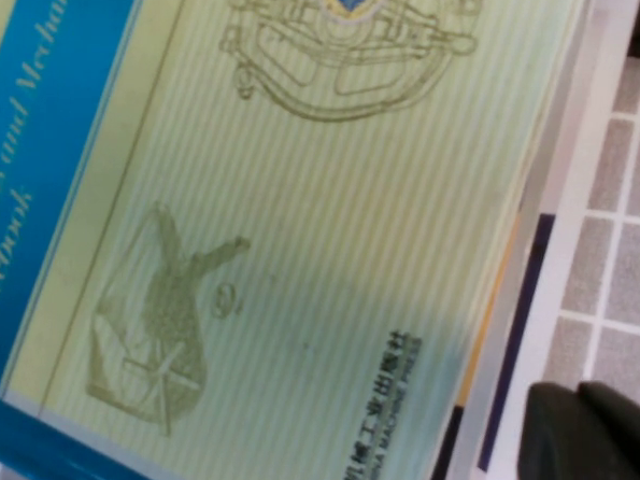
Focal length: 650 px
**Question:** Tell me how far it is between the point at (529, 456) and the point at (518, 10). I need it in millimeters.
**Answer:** The real-world distance between the point at (529, 456) and the point at (518, 10) is approximately 100 mm.

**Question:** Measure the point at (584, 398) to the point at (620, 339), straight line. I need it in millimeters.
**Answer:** The point at (584, 398) and the point at (620, 339) sit about 149 mm from each other.

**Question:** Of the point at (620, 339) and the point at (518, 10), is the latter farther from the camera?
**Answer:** no

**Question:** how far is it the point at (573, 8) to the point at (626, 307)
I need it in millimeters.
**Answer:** Straight-line distance, the point at (573, 8) to the point at (626, 307): 130 mm.

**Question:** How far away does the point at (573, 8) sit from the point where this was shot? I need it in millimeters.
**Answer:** The estimated depth of the point at (573, 8) from the camera is 151 mm.

